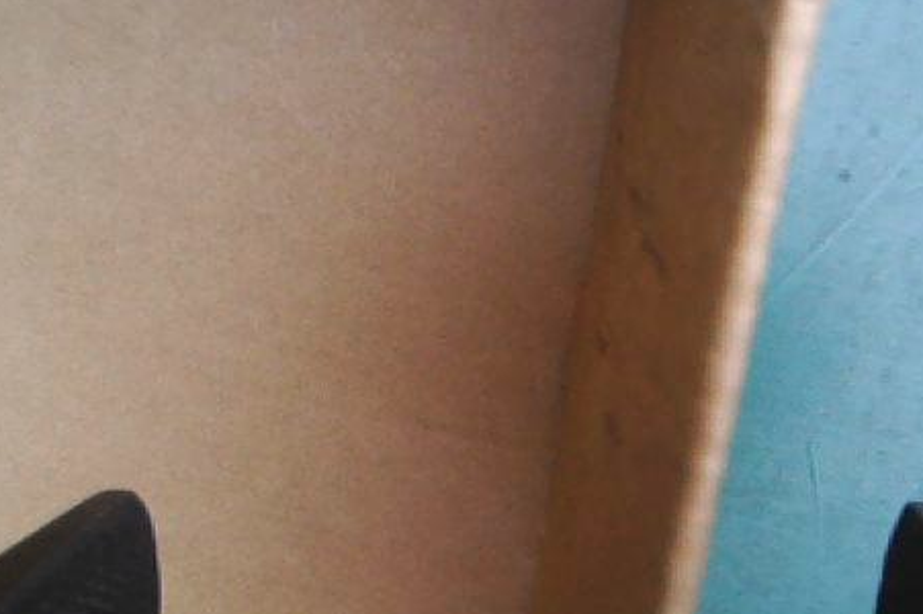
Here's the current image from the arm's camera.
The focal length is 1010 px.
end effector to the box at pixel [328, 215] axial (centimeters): 7.9
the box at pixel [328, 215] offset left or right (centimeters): left 3.5
